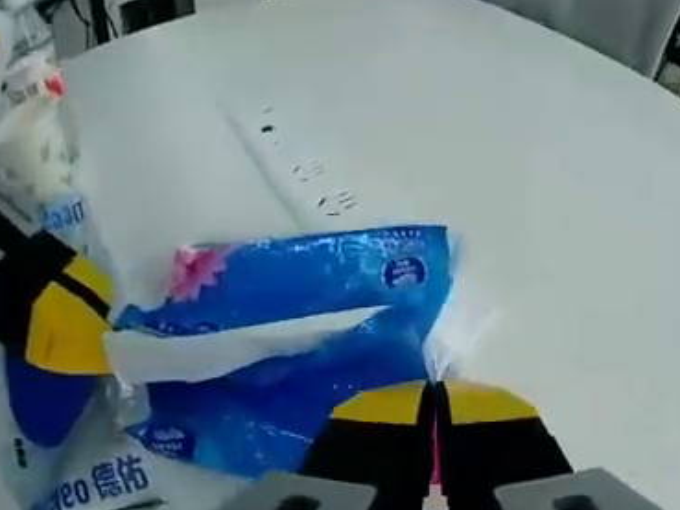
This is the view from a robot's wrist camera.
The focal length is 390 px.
- Tell me which of the point at column 585, row 286 and the point at column 246, row 188 is more distant from the lens.
[A] the point at column 246, row 188 [B] the point at column 585, row 286
- [A]
- What's the z-distance of the point at column 181, row 89 from the camera?
[A] 0.746 m [B] 0.402 m
- [B]
- Need to know if the point at column 634, row 100 is further from the camera than the point at column 671, row 494.
[A] Yes [B] No
- [A]
- What's the straight distance from the point at column 181, row 89 over to the point at column 585, row 286?
[A] 0.899 m [B] 1.276 m [C] 0.447 m [D] 0.634 m
- [C]
- How far is the point at column 282, row 166 from where the picture was taken?
[A] 0.442 m [B] 0.298 m [C] 0.657 m [D] 0.975 m
- [B]
- I want to know how far the point at column 470, row 54 is from the camera.
[A] 0.287 m [B] 0.177 m [C] 0.465 m [D] 0.753 m
- [C]
